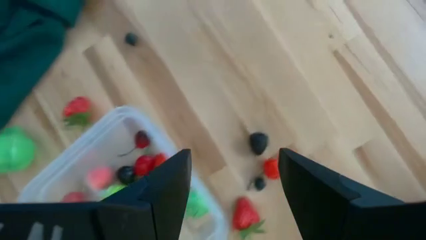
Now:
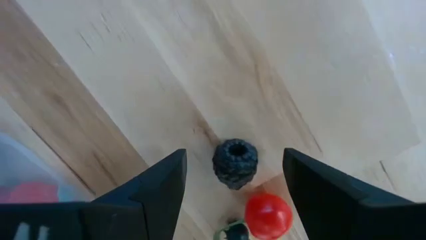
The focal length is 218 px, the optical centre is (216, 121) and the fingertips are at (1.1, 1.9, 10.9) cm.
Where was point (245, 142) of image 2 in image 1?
[262, 133]
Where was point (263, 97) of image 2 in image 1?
[267, 112]
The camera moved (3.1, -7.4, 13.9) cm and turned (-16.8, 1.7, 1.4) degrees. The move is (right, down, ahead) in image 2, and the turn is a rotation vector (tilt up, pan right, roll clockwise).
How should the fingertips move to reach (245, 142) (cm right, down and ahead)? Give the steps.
Match in image 1: (262, 133)
Lens distortion: small
Without the rotation = (262, 133) rotated by (16.8, -1.7, -1.4) degrees = (256, 67)
Disparity in y = 67 − 142 = -75 px
Pixels from centre = 67 − 121 = -54 px
Depth = (focal length × move down − pixels from centre × move ahead) / disparity = (218 × (-7.4) − (-54) × 13.9) / (-75) = (-1613.2 − (-750.6)) / (-75) = -862.6 / (-75) = 11.5 cm
Right of the camera = (x − centre x) × depth / focal length = (245 − 216) × 11.5 / 218 = 1.5 cm
Down from the camera = (y − centre y) × depth / focal length = (142 − 121) × 11.5 / 218 = 1.1 cm
From the fingertips = (right, down, depth) − fingertips = (1.5, 1.1, 11.5) − (1.1, 1.9, 10.9) = (0.4, -0.8, 0.6) cm
Would closing now pinch that exact spot? maybe
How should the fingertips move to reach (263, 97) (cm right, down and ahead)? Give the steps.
Match in image 1: (267, 112)
Lens distortion: small
Without the rotation = (267, 112) rotated by (16.8, -1.7, -1.4) degrees = (262, 44)
Disparity in y = 44 − 97 = -53 px
Pixels from centre = 44 − 121 = -77 px
Depth = (focal length × move down − pixels from centre × move ahead) / disparity = (218 × (-7.4) − (-77) × 13.9) / (-53) = (-1613.2 − (-1070.3)) / (-53) = -542.9 / (-53) = 10.2 cm
Right of the camera = (x − centre x) × depth / focal length = (263 − 216) × 10.2 / 218 = 2.2 cm
Down from the camera = (y − centre y) × depth / focal length = (97 − 121) × 10.2 / 218 = -1.1 cm
From the fingertips = (right, down, depth) − fingertips = (2.2, -1.1, 10.2) − (1.1, 1.9, 10.9) = (1.1, -3.0, -0.7) cm
Would closing now pinch that exact spot? no
